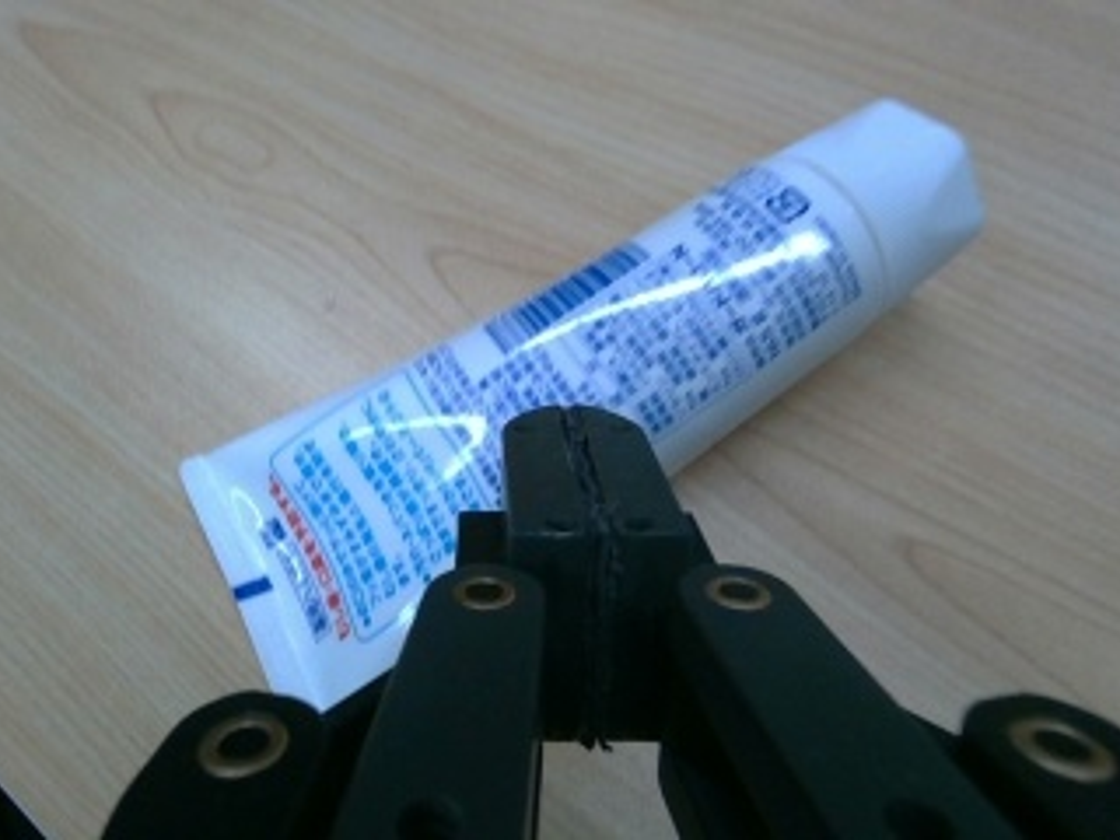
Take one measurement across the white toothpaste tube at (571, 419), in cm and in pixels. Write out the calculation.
Real size ≈ 15.2 cm
Endpoints: (235, 596), (979, 206)
Apparent size = √((979 - 235)² + (596 - 206)²) = 840 px
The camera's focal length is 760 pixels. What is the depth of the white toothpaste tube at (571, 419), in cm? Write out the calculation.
Depth = focal length × real size / apparent size = 760 × 15.2 / 840 = 13.8 cm
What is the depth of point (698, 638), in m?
0.07
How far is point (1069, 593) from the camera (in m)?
0.14
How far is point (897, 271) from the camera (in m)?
0.14
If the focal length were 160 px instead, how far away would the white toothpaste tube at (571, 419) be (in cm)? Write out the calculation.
Depth = focal length × real size / apparent size = 160 × 15.2 / 840 = 2.9 cm
